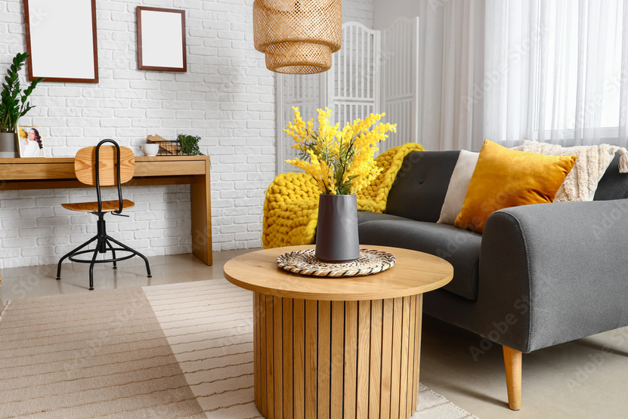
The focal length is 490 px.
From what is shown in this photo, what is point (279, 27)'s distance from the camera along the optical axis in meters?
2.93

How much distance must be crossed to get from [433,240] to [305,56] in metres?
1.65

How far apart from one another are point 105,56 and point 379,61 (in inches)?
81.4

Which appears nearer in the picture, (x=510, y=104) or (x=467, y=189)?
(x=467, y=189)

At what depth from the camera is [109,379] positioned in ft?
5.39

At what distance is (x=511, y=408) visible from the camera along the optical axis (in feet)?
4.80

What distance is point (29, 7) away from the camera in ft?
10.7

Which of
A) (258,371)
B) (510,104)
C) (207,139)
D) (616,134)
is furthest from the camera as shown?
(207,139)

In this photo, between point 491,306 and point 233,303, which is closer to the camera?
point 491,306

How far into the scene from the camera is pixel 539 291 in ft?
4.69

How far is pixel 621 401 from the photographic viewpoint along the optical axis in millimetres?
1524

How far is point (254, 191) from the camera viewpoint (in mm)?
4092

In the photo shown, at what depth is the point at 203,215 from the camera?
11.5 feet

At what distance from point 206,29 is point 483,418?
3.37m

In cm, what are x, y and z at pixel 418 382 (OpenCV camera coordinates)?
(31, 51, 147)

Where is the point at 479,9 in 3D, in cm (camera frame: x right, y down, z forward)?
(110, -133, 331)

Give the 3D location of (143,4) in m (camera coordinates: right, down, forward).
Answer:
(-1.26, -1.52, 3.59)

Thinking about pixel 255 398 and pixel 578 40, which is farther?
pixel 578 40

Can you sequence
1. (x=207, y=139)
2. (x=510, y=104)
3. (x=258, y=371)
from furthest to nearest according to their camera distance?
(x=207, y=139) > (x=510, y=104) > (x=258, y=371)

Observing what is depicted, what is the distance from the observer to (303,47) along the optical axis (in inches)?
119

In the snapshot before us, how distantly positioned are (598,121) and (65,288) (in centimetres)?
304

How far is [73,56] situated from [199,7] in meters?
1.01

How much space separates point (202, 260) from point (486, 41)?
2.45 m
